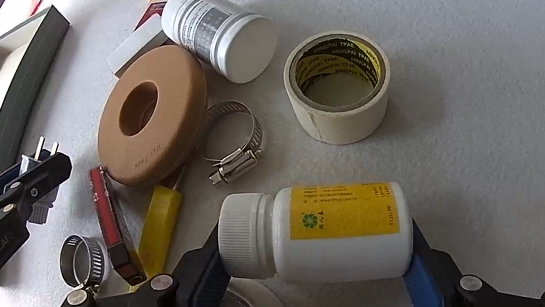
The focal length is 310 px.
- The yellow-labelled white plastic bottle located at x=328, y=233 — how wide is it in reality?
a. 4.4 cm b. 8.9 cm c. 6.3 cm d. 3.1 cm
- d
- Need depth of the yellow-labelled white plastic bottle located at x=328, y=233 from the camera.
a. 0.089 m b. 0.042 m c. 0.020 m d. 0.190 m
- a
